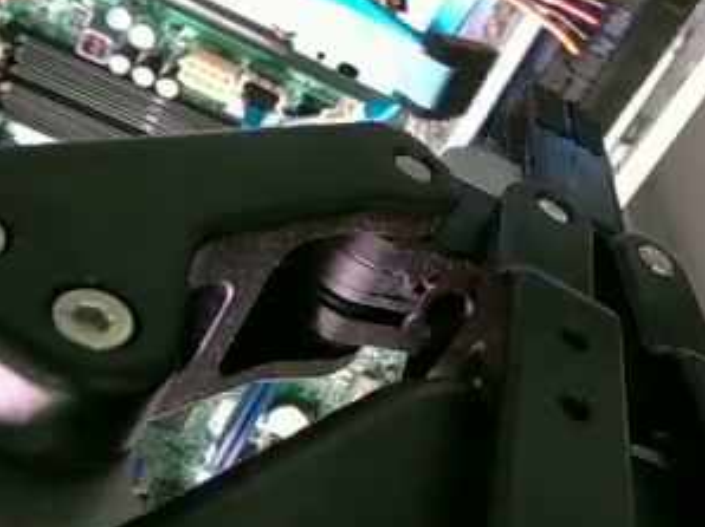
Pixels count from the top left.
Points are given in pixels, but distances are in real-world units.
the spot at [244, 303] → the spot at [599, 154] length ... 0.07 m
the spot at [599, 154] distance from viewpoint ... 0.15 m
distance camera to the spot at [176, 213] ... 0.09 m
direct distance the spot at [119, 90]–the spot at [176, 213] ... 0.28 m
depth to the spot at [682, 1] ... 0.19 m
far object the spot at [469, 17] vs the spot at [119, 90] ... The spot at [119, 90]
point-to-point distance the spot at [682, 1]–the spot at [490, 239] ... 0.10 m
